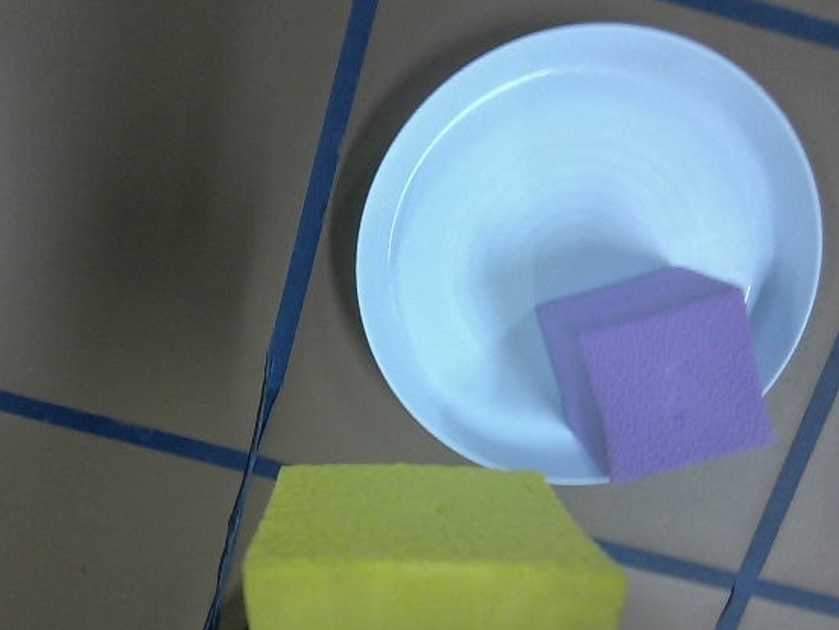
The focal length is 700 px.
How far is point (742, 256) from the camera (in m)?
0.298
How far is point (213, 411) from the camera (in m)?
0.324
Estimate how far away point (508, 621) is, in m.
0.116
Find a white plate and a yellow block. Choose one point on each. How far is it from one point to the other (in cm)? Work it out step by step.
White plate: at (592, 155), depth ~ 29.2 cm
Yellow block: at (420, 594), depth ~ 11.5 cm
Difference in the image plane ~ 15.0 cm
Depth difference = 29.2 - 11.5 = 17.7 cm
Distance = sqrt(difference in the image plane**2 + depth difference**2) = sqrt(15.0**2 + 17.7**2) = 23.2 cm
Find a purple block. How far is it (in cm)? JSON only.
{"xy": [652, 358], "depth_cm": 24.8}
